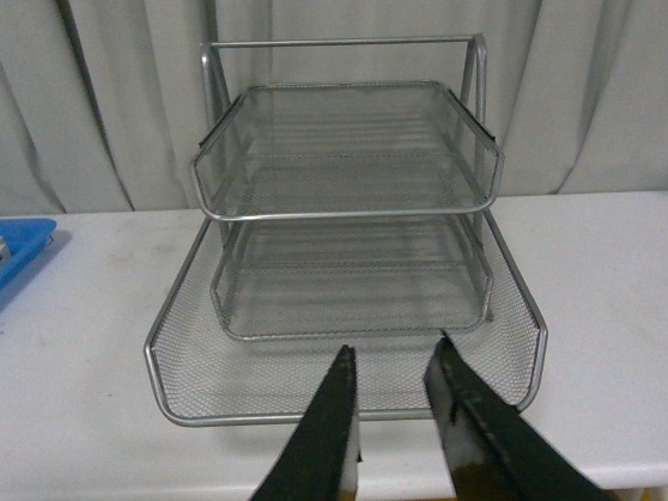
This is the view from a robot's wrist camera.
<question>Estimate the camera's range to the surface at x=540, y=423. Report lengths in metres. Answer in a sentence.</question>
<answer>Seen from the camera, the surface at x=540, y=423 lies at a depth of 0.406 metres.</answer>
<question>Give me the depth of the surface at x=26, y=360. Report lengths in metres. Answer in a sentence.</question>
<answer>Looking through the camera, the surface at x=26, y=360 is about 0.492 metres away.</answer>
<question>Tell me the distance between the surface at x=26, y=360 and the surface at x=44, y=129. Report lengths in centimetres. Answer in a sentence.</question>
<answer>As the crow flies, the surface at x=26, y=360 to the surface at x=44, y=129 is 34.8 centimetres.</answer>
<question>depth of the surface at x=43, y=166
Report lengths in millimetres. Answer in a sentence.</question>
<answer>The depth of the surface at x=43, y=166 is 708 millimetres.</answer>
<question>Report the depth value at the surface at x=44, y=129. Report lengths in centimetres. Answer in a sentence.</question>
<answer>The surface at x=44, y=129 is at a depth of 66.9 centimetres.</answer>
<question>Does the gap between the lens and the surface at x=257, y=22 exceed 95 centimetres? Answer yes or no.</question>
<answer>no</answer>
